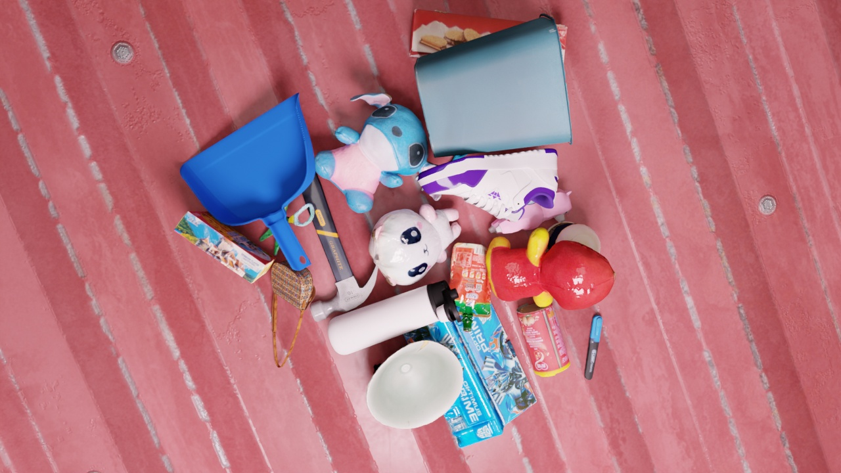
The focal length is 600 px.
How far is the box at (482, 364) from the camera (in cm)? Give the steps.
Opposite edges: (440, 322), (497, 436)
Physical size: about 22.9 cm
Size in pixels = sqrt((497 - 440)^2 + (436 - 322)^2) = 127 px
Depth = focal length * physical size / size in pixels = 600 * 22.9 / 127 = 108.2 cm
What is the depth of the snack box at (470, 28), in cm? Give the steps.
Opposite edges: (411, 33), (566, 45)
Physical size: about 27.3 cm
Size in pixels = sqrt((566 - 411)^2 + (45 - 33)^2) = 155 px
Depth = focal length * physical size / size in pixels = 600 * 27.3 / 155 = 105.7 cm
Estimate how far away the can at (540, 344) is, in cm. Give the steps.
Opposite edges: (533, 303), (554, 375)
Physical size: about 13.5 cm
Size in pixels = sqrt((554 - 533)^2 + (375 - 303)^2) = 75 px
Depth = focal length * physical size / size in pixels = 600 * 13.5 / 75 = 108.0 cm
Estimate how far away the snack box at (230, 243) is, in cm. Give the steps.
Opposite edges: (182, 216), (266, 273)
Physical size: about 16.5 cm
Size in pixels = sqrt((266 - 182)^2 + (273 - 216)^2) = 102 px
Depth = focal length * physical size / size in pixels = 600 * 16.5 / 102 = 97.1 cm
